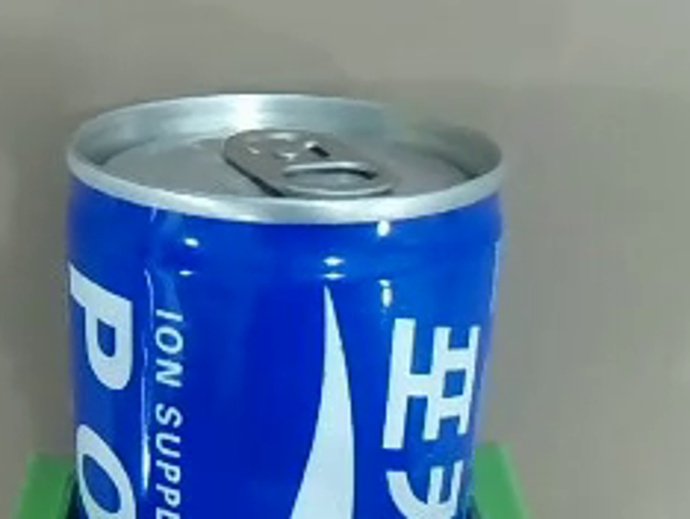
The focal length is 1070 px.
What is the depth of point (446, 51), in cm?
14.6
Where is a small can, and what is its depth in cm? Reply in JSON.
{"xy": [281, 255], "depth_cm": 10.3}
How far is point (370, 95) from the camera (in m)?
0.148
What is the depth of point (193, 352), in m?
0.108
